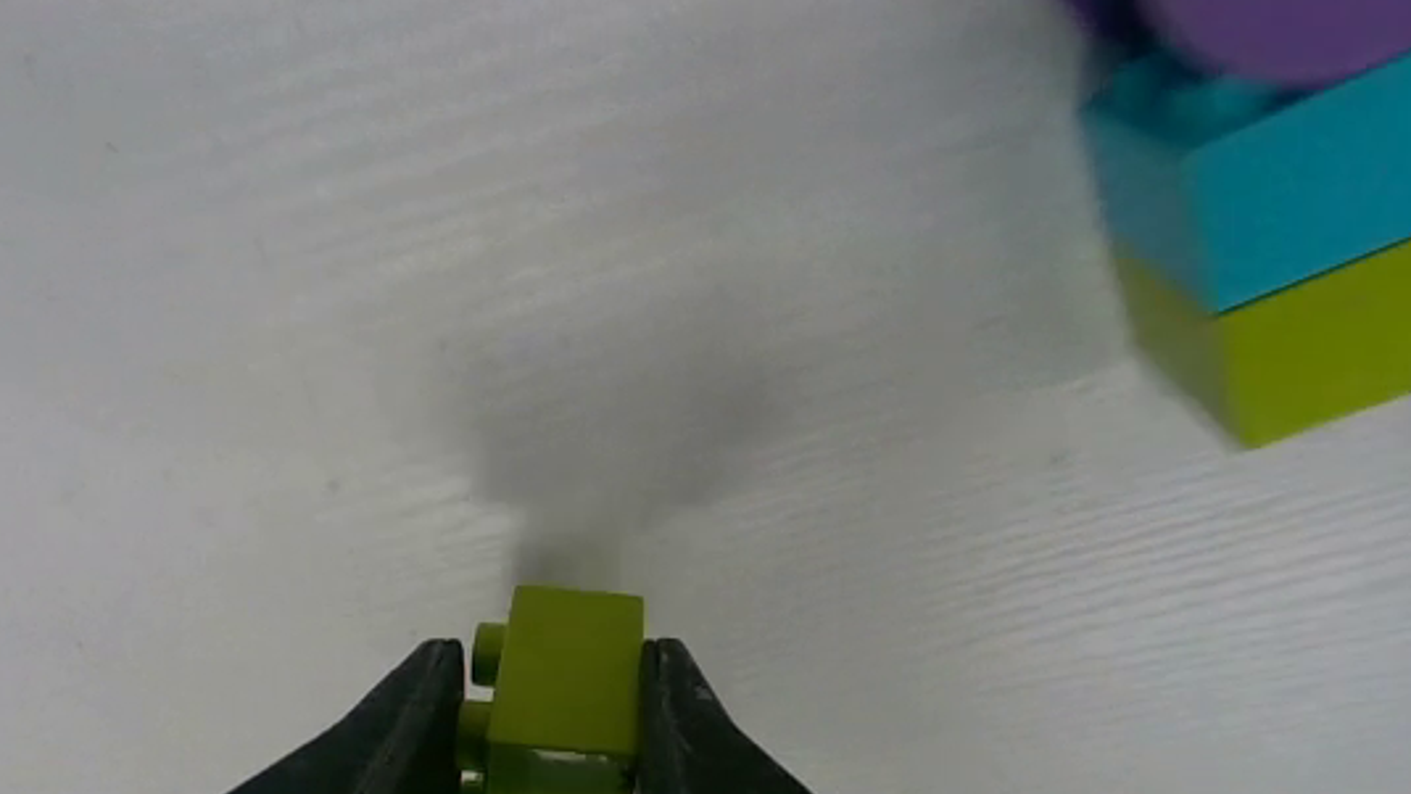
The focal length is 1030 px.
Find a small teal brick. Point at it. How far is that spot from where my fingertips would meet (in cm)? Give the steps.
Where the fingertips would meet: at (537, 666), depth ≈ 14.9 cm
Small teal brick: at (1246, 188), depth ≈ 10.8 cm
Forward = object depth - fingertip depth = 10.8 - 14.9 = -4.1 cm
Right of the fingertips ≈ 7.7 cm
Down from the fingertips ≈ -5.5 cm
Distance = √(forward² + right² + down²) = √((-4.1)² + 7.7² + (-5.5)²) = 10.3 cm
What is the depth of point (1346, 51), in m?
0.10
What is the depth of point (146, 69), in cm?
13.6
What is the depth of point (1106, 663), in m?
0.18
